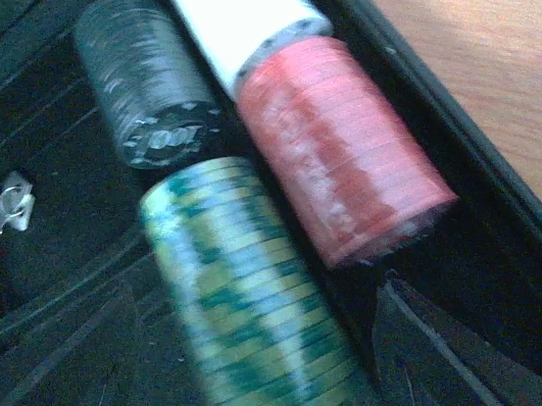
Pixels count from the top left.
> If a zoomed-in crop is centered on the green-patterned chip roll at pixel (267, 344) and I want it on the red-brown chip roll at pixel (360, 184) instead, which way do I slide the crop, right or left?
right
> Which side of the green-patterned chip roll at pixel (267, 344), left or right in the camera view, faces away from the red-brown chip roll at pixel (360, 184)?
left
